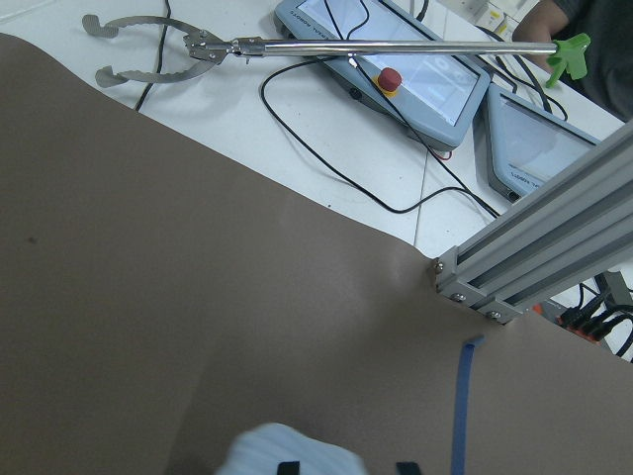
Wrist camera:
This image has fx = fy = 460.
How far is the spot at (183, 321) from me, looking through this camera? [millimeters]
The spot at (183, 321) sits about 257mm away.

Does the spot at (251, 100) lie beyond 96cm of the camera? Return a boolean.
false

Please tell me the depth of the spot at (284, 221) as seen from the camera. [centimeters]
32.2cm.

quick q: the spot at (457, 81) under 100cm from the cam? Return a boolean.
true

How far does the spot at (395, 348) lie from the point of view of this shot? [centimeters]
Looks like 30.5cm.

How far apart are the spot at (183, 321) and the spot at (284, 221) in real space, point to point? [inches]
My estimate is 4.0in.

